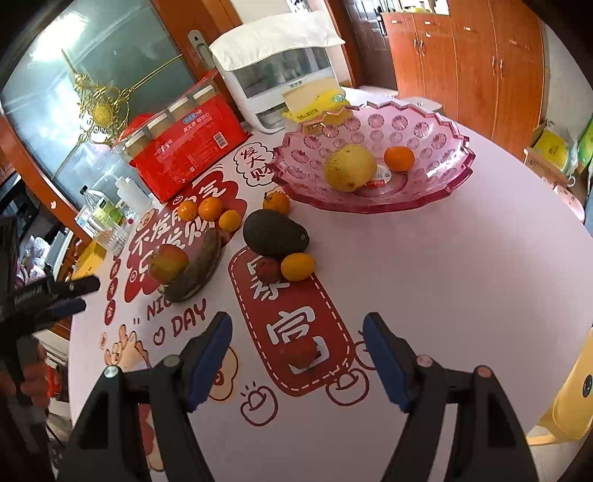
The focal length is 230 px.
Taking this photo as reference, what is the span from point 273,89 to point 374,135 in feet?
0.86

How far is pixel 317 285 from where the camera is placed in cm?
25.1

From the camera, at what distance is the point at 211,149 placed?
495mm

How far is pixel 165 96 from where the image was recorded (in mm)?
467

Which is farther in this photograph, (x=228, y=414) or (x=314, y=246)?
(x=314, y=246)

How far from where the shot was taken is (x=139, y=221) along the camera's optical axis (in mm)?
527

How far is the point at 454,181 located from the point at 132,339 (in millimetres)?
512

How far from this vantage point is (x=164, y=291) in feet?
0.98

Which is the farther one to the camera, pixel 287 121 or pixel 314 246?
pixel 287 121

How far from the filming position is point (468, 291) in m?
0.18

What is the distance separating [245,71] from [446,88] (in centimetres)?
175.6

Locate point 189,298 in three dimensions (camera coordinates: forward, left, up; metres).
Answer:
(0.303, 0.159, -0.064)

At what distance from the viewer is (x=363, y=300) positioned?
224 mm

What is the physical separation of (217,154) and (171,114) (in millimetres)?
164

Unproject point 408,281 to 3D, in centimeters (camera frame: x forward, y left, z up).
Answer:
(21.7, -11.6, -2.7)

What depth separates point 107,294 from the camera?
1.324 ft

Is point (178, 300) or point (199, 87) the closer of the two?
point (178, 300)

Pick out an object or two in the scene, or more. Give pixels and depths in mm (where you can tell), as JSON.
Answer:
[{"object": "avocado", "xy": [275, 234], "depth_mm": 254}, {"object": "small orange", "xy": [398, 158], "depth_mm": 275}, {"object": "pink glass fruit bowl", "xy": [445, 174]}, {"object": "yellow pear", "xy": [350, 167], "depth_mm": 256}, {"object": "small red fruit", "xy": [268, 269], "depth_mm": 261}]
